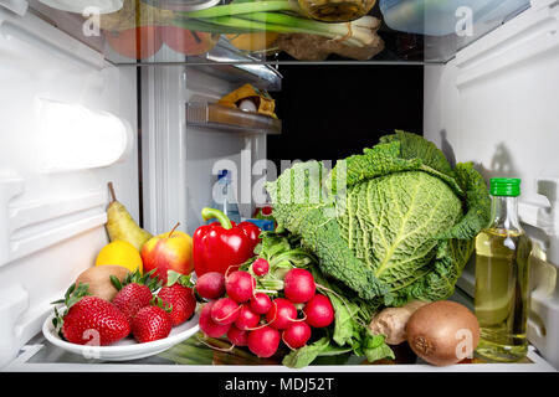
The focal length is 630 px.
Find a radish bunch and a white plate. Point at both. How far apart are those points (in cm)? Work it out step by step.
Radish bunch: at (262, 309), depth ≈ 56.4 cm
White plate: at (124, 344), depth ≈ 57.8 cm
Offset across the image ≈ 13.1 cm
Depth offset = 57.8 - 56.4 = 1.4 cm
Total distance = √(offset across the image² + depth offset²) = √(13.1² + 1.4²) = 13.2 cm
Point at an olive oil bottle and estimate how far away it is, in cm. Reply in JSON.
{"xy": [502, 277], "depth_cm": 60.0}
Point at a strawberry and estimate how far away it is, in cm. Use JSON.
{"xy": [90, 319], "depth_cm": 56.5}
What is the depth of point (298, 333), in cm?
57.6
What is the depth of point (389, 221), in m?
0.646
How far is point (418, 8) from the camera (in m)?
0.674
